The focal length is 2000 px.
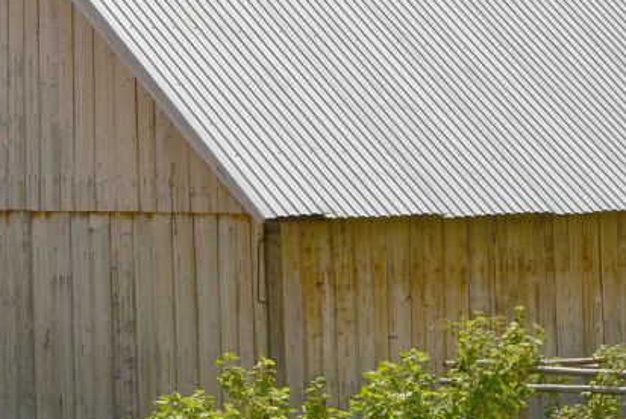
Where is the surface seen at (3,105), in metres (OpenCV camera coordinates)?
(-2.40, -0.81, 15.55)

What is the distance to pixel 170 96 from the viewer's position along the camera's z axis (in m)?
13.7

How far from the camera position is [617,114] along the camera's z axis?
16.9m

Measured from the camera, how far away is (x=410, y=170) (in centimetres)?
1455

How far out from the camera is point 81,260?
1509 cm

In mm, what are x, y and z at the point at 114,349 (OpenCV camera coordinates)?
(-1462, 1030, 14855)

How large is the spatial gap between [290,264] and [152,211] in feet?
4.12

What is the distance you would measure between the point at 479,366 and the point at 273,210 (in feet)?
16.1

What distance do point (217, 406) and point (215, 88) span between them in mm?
2228

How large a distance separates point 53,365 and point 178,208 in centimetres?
181

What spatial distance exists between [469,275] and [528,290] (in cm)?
64

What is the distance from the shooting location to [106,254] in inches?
587

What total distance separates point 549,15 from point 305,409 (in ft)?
29.2

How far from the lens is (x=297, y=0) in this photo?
16.0m

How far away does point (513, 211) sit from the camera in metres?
14.7

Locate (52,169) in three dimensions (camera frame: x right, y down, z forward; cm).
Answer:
(-198, -31, 1523)

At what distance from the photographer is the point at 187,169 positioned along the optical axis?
14274mm

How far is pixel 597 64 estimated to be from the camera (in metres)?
17.6
